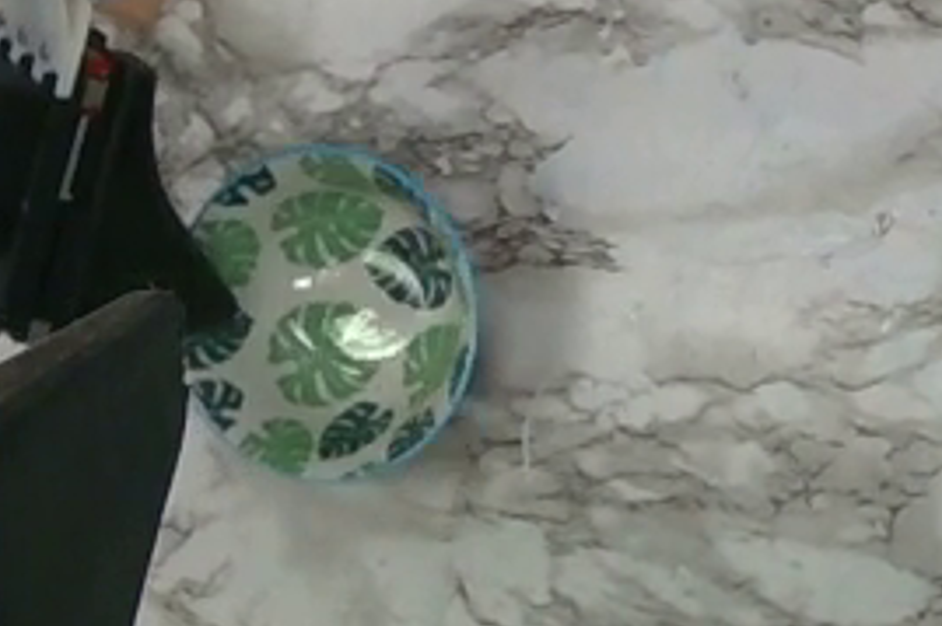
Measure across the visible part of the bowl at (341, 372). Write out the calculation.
Physical span ≈ 12.6 cm
Opposite edges: (332, 148), (332, 477)
Span in the image = 477 − 148 = 329 px
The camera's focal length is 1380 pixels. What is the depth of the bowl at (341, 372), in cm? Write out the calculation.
Distance = focal length × physical span / span in the image = 1380 × 12.6 / 329 = 52.9 cm
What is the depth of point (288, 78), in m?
0.609
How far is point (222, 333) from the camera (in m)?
0.528
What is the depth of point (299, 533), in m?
0.554
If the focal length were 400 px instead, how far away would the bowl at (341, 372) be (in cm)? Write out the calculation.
Distance = focal length × physical span / span in the image = 400 × 12.6 / 329 = 15.3 cm
